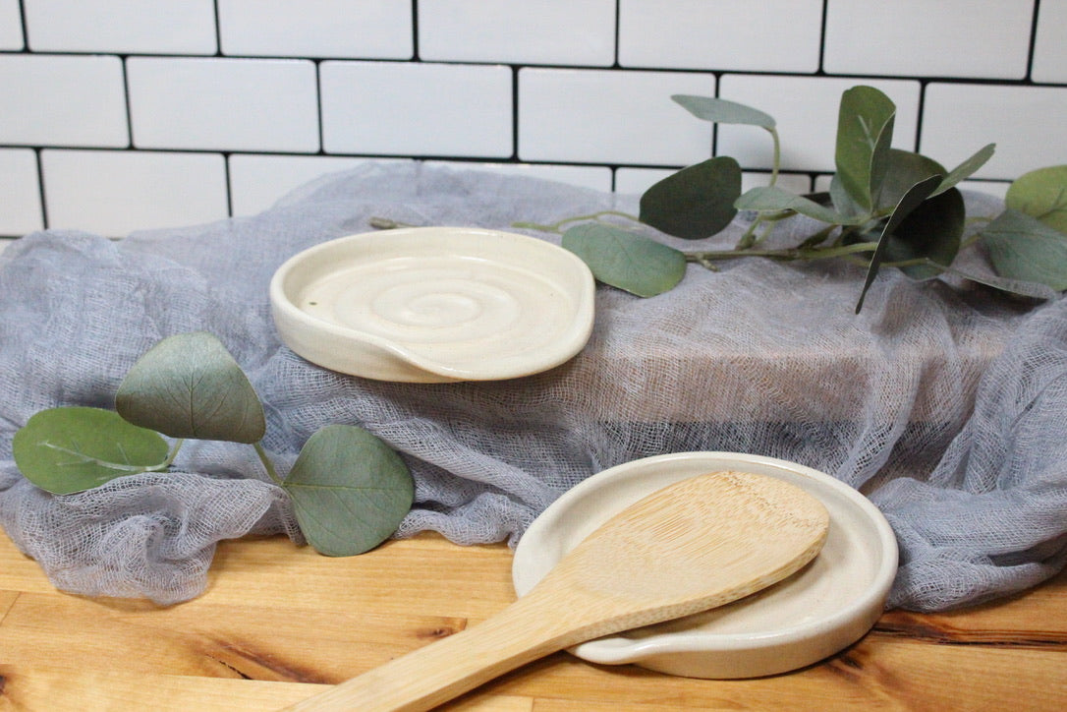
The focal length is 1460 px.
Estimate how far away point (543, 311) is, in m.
0.863
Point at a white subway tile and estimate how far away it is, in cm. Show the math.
Pixel: (806, 117)
Edge pixels: (718, 128), (917, 107)
Span in pixels = sqrt((917 - 718)**2 + (128 - 107)**2) = 200 px
Physical span ~ 14.3 cm
Depth = focal length * physical span / span in pixels = 1460 * 14.3 / 200 = 104.4 cm
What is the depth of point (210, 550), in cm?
78.1
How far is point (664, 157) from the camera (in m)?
1.068
